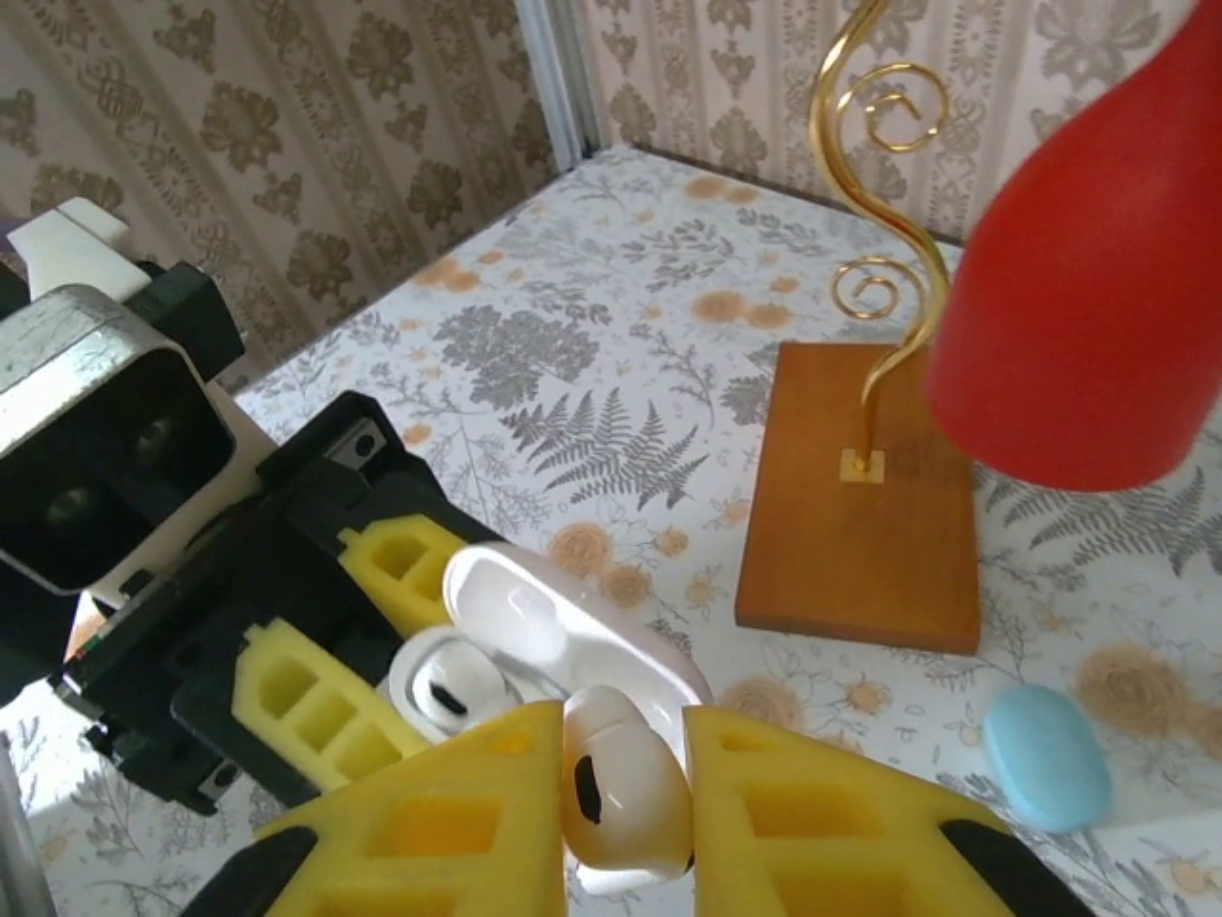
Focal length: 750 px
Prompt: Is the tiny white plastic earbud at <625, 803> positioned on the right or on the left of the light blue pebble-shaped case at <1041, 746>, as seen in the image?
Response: left

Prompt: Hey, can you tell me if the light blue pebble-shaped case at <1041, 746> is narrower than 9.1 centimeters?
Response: yes

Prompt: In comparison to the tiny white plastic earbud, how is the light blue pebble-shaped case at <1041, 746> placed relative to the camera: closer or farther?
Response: farther

